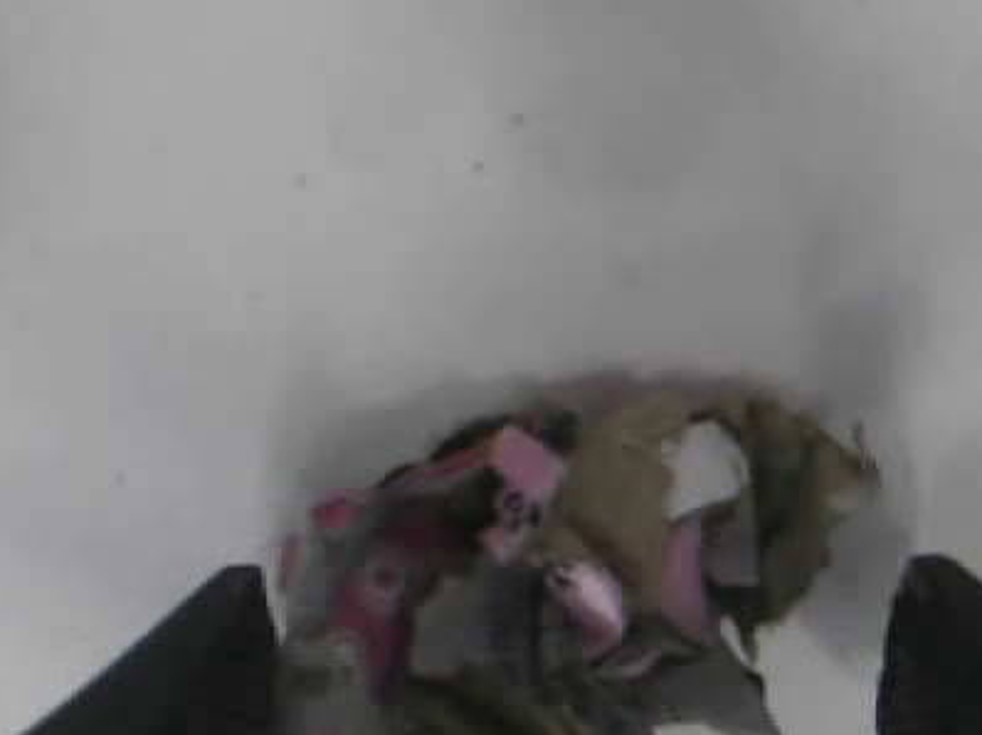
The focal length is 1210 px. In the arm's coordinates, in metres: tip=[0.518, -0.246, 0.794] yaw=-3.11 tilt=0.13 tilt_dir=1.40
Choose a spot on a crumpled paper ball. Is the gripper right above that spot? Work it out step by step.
Crumpled paper ball: at (558, 637)
Where the gripper would land: (574, 597)
Gap right in the image ≈ -0.002 m
Gap up in the image ≈ 0.007 m (measured parallel to the ground, though from here the point appears below the landing spot)
Image right, in the arm's axes = (cos(yaw), sin(yaw)) = (cos(-3.11), sin(-3.11)) = (-1.000, -0.032)
Image up, in the arm's axes = (-sin(yaw), cos(yaw)) = (0.032, -1.000)
Move = gap right * image right + gap up * image up = -0.002 * (-1.000, -0.032) + 0.007 * (0.032, -1.000) = (0.002, -0.007) m
Target = tip + move = (0.518, -0.246) + (0.002, -0.007) = (0.520, -0.253) m
Distance to move = sqrt(0.002^2 + (-0.007)^2) = 0.007 m
Lined up (within 0.02 m)? 0.007 < 0.02, so yes
